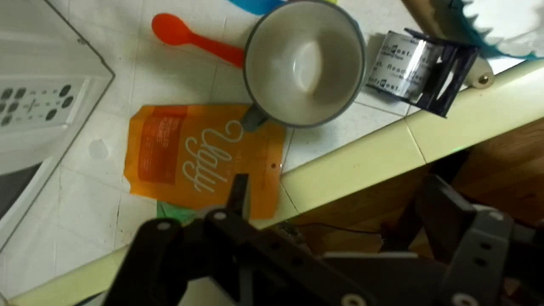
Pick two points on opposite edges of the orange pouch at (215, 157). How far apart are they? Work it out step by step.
Actual span ≈ 17.7 cm
Opposite edges: (127, 146), (281, 166)
Span in the image = √((281 − 127)² + (166 − 146)²) = 155 px
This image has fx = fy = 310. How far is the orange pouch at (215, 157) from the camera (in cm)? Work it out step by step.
Distance = focal length × actual span / span in the image = 310 × 17.7 / 155 = 35.4 cm
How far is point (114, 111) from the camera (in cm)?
41.7
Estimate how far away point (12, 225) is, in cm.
46.4
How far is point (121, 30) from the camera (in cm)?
38.4
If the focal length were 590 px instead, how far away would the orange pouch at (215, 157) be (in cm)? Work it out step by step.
Distance = focal length × actual span / span in the image = 590 × 17.7 / 155 = 67.4 cm
